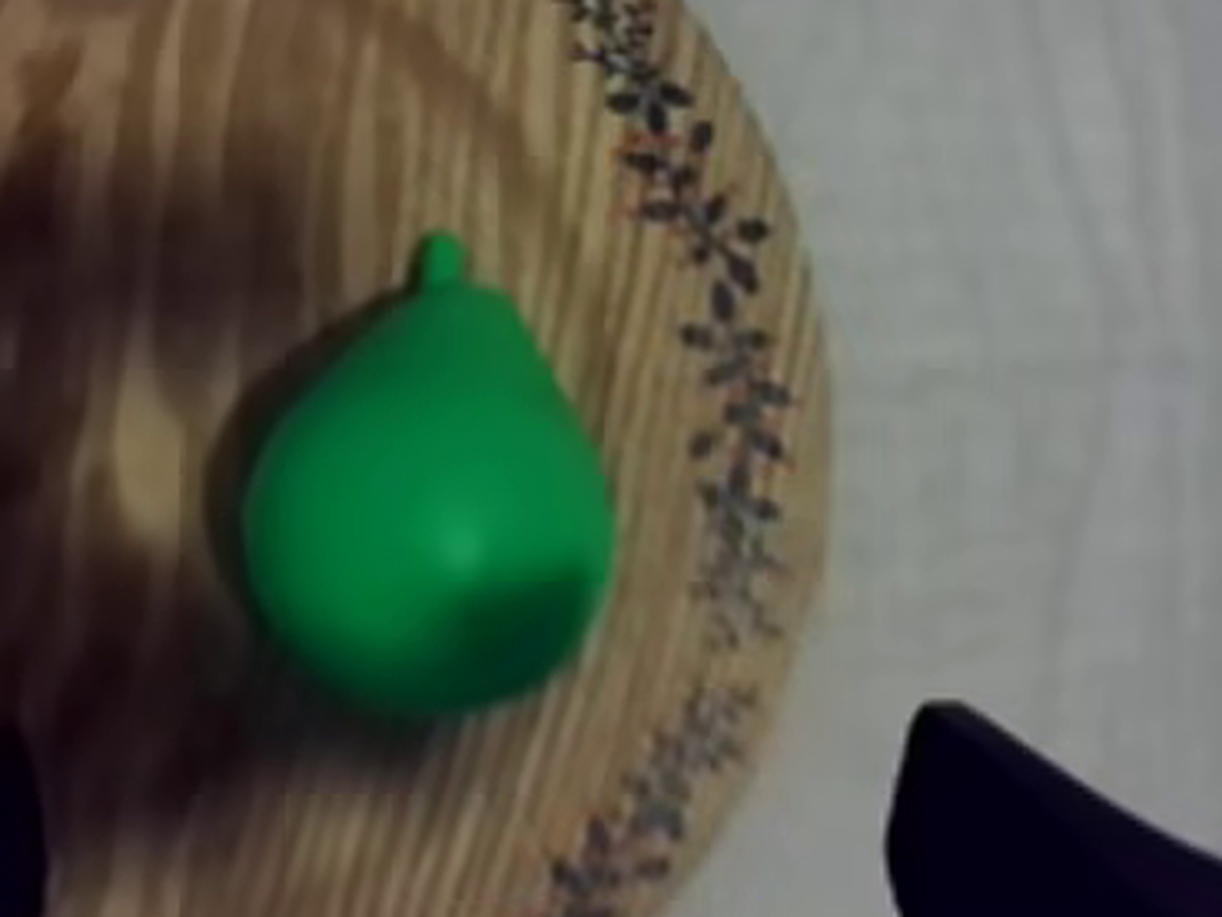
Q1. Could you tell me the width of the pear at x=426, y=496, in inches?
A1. 2.6

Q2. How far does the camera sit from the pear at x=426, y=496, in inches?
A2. 8.5

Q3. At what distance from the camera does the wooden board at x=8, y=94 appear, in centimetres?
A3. 25.6

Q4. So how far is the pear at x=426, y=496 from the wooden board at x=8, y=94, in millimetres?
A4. 126

